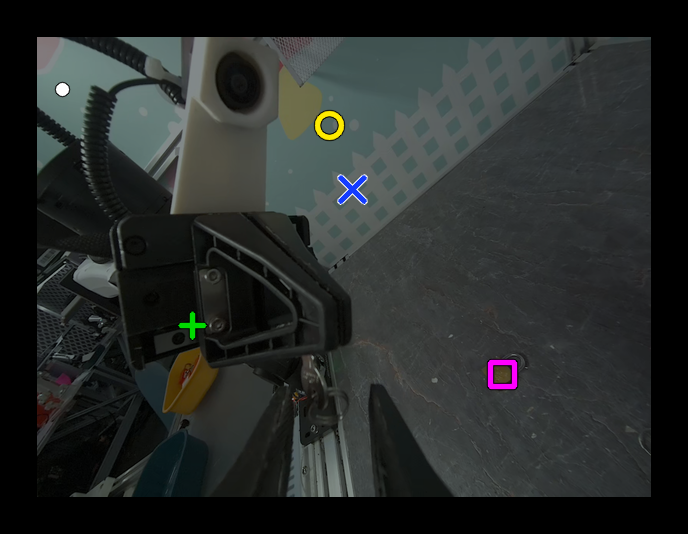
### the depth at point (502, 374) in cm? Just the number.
29.6

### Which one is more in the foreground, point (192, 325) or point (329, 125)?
point (192, 325)

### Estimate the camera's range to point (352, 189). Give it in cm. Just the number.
62.9

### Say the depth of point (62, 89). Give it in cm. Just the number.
42.9

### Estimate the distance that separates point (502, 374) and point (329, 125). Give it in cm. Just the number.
51.0

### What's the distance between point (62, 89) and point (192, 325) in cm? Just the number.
62.2

